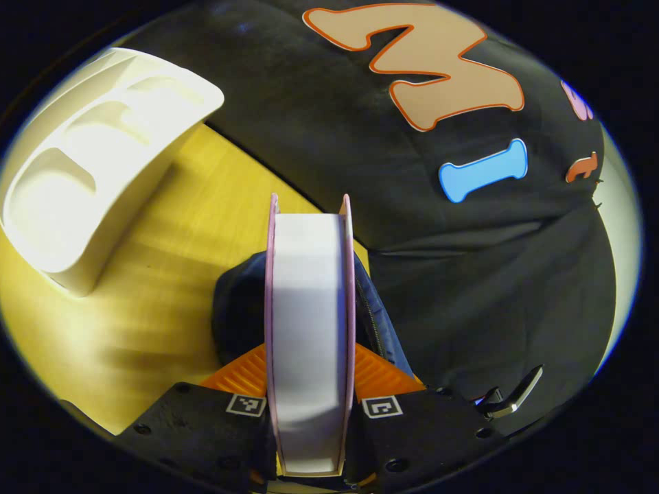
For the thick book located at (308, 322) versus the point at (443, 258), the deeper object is the point at (443, 258).
